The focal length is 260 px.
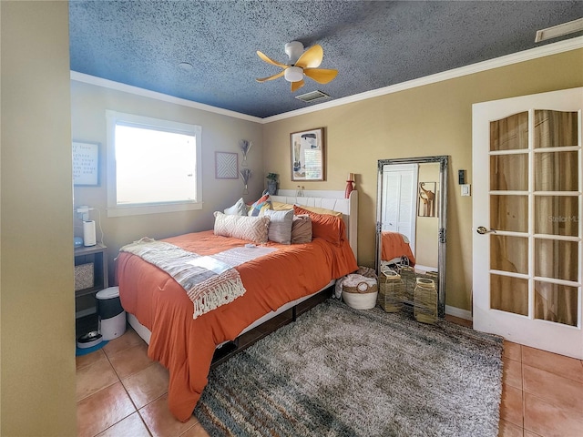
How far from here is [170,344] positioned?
1.73 metres

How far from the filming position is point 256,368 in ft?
6.45

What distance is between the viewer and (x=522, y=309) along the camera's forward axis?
230 cm

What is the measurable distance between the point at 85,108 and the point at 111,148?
1.42 ft

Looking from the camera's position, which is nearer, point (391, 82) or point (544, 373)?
point (544, 373)

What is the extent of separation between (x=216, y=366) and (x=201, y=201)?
2.33 meters

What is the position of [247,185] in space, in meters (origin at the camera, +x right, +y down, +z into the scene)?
(-0.73, -0.55, 4.33)

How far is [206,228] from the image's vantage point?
3.85 m

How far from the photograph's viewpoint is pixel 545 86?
2238 millimetres

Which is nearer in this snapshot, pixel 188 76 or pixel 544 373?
pixel 544 373

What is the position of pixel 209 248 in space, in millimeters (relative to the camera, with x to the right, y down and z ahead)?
(-844, 303, 2688)

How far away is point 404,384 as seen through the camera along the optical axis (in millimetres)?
1796

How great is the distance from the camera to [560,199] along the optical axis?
215 cm

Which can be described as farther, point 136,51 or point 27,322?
point 136,51

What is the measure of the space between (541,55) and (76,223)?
15.0 ft

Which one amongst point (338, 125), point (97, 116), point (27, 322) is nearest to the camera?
point (27, 322)

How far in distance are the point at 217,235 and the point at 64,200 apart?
257cm

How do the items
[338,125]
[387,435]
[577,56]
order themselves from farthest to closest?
1. [338,125]
2. [577,56]
3. [387,435]

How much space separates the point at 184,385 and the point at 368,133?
124 inches

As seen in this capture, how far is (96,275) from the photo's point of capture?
8.81ft

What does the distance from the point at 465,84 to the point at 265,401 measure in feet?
10.7

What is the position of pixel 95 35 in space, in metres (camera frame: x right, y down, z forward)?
(-1.49, -1.39, 1.99)

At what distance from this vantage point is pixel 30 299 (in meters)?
0.72
